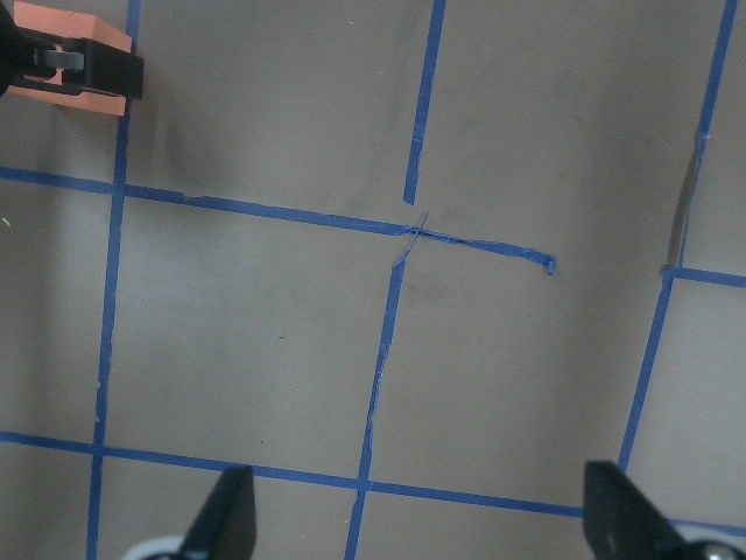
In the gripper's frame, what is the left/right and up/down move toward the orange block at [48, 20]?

Left: 242 mm, up: 216 mm

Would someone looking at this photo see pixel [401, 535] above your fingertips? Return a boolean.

False

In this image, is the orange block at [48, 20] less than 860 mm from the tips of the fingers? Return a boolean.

True

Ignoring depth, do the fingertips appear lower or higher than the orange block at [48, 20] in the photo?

Lower

